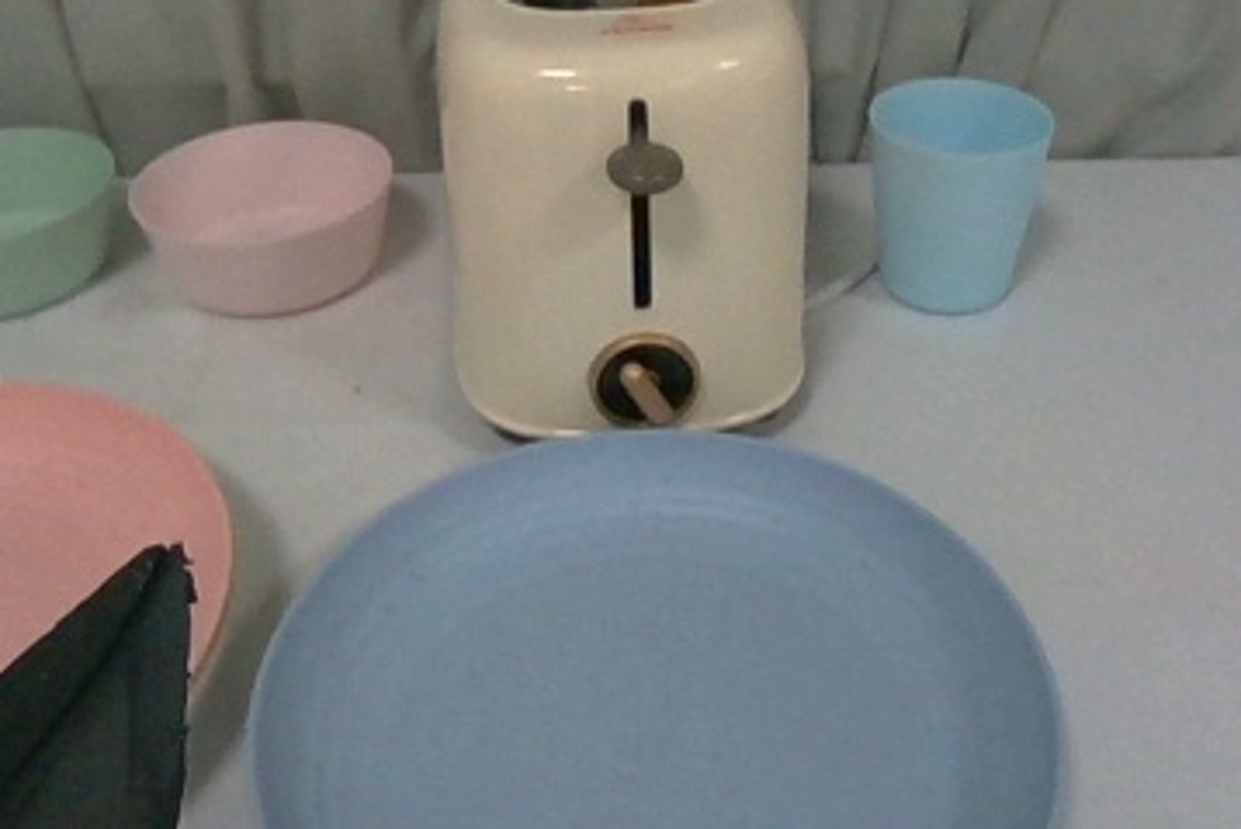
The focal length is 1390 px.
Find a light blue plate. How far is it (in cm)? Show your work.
Pixel: (656, 733)
Endpoints: (254, 747), (1055, 747)
Size in pixels = 1055 - 254 = 801 px
True size ≈ 21.6 cm
Depth = focal length · true size / size in pixels = 1390 · 21.6 / 801 = 37.5 cm
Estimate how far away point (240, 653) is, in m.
0.434
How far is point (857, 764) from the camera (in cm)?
38.5
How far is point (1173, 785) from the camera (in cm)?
38.3
